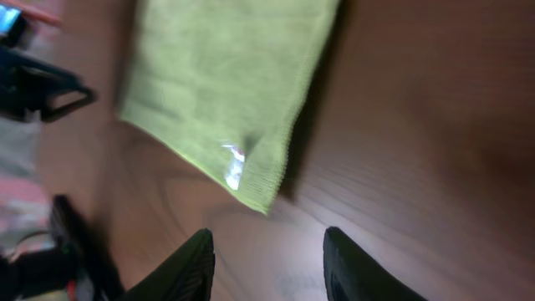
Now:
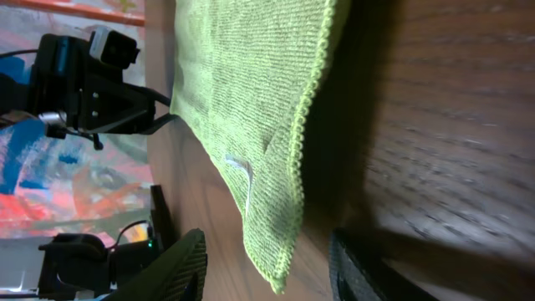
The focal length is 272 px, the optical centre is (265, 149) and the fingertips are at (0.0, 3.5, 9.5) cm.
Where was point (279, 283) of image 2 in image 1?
[267, 208]
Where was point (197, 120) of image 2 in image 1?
[165, 126]
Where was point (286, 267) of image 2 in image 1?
[272, 200]
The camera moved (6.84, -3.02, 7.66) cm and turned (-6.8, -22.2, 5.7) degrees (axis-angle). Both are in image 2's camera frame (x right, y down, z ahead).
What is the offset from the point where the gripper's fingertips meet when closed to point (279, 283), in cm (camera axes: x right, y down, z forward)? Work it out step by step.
In image 1: (267, 208)
Lens distortion: small
Corrected for the turn = (267, 208) rotated by (6.8, 22.2, -5.7) degrees = (382, 172)
Parallax in y = 172 - 283 = -111 px
Pixels from centre = 172 - 149 = 23 px
Depth = (focal length · move down - pixels from centre · move ahead) / parallax = (272 · (-3.02) - 23 · 7.66) / (-111) = (-821.44 - 176.18) / (-111) = -997.62 / (-111) = 9.0 cm
Right of the camera = (x - centre x) · depth / focal length = (279 - 265) · 9.0 / 272 = 0.5 cm
Down from the camera = (y - centre y) · depth / focal length = (283 - 149) · 9.0 / 272 = 4.4 cm
From the fingertips = (right, down, depth) - fingertips = (0.5, 4.4, 9.0) - (0.0, 3.5, 9.5) = (0.5, 0.9, -0.5) cm
Between the fingers? yes
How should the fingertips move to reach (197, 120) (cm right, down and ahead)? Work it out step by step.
In image 1: (165, 126)
Lens distortion: small
Corrected for the turn = (165, 126) rotated by (6.8, 22.2, -5.7) degrees = (271, 100)
Parallax in x = 271 - 197 = 74 px
Pixels from centre = 271 - 265 = 6 px
Depth = (focal length · move right - pixels from centre · move ahead) / parallax = (272 · 6.84 - 6 · 7.66) / 74 = (1860.48 - 45.96) / 74 = 1814.52 / 74 = 24.5 cm
Right of the camera = (x - centre x) · depth / focal length = (197 - 265) · 24.5 / 272 = -6.1 cm
Down from the camera = (y - centre y) · depth / focal length = (120 - 149) · 24.5 / 272 = -2.6 cm
From the fingertips = (right, down, depth) - fingertips = (-6.1, -2.6, 24.5) - (0.0, 3.5, 9.5) = (-6.1, -6.1, 15.0) cm
Between the fingers? no
